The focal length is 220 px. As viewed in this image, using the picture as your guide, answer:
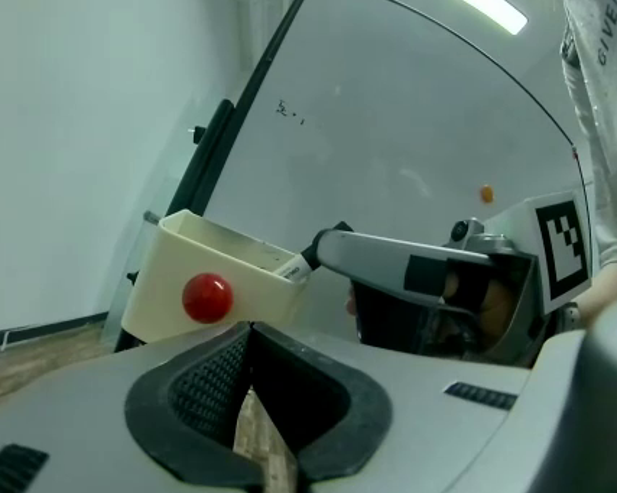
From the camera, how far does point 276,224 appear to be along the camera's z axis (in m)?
0.26

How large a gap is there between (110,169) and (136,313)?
1.52 meters

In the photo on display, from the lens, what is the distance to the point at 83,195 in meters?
0.83

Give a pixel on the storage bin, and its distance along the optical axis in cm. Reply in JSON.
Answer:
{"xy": [165, 278], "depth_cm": 12.6}

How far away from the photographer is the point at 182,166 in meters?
1.75

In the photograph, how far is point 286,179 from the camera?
26.6 cm

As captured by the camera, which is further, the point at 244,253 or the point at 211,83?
the point at 211,83

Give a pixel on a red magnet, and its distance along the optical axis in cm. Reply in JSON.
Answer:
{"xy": [207, 298], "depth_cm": 11.6}

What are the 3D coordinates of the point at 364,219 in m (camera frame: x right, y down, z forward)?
(0.075, -0.035, 0.293)

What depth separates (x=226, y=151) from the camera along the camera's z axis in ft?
0.79

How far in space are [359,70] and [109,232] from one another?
1757 mm

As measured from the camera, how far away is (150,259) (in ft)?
0.41

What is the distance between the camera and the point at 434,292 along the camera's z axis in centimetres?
11.9

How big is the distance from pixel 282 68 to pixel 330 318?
0.37 metres

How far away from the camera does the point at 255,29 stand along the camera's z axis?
1645 mm

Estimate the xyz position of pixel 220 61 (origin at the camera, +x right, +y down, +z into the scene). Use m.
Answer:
(-0.795, -1.900, 1.631)

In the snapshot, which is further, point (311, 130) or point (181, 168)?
point (181, 168)

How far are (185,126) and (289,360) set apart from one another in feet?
7.16

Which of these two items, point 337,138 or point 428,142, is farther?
point 428,142
